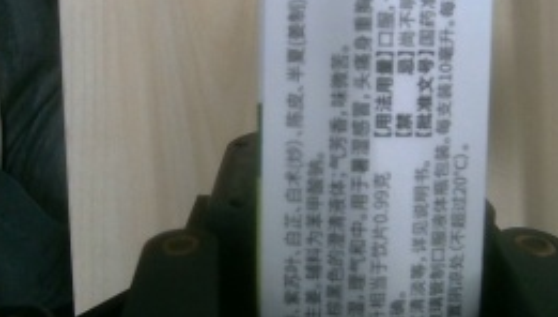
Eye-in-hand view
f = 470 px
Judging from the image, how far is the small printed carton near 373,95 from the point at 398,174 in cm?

Approximately 1.1 cm

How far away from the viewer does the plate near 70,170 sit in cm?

Not visible

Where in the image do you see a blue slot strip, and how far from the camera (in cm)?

No blue slot strip in this image

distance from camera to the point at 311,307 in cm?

Approximately 6.6 cm

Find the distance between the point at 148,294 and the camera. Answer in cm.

Approximately 6.2 cm

